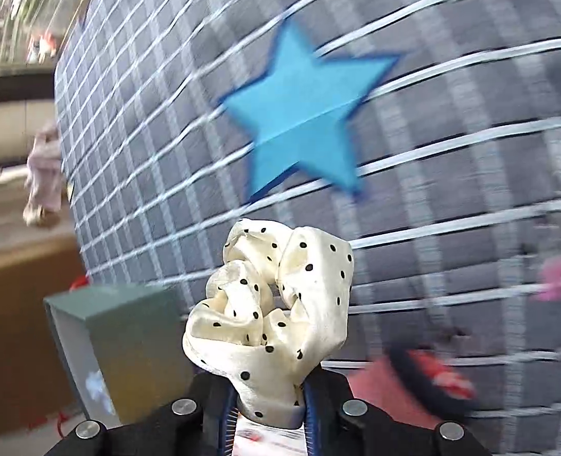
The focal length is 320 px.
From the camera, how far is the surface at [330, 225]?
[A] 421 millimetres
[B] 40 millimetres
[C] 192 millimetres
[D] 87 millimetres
C
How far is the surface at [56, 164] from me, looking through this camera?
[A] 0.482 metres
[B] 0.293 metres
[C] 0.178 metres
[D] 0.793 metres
D
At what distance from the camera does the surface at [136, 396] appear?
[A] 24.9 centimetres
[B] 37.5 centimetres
A
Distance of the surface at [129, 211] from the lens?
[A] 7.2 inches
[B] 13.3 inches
B
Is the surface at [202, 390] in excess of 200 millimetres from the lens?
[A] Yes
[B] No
B
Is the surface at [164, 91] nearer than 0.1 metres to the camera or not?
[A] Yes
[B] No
B
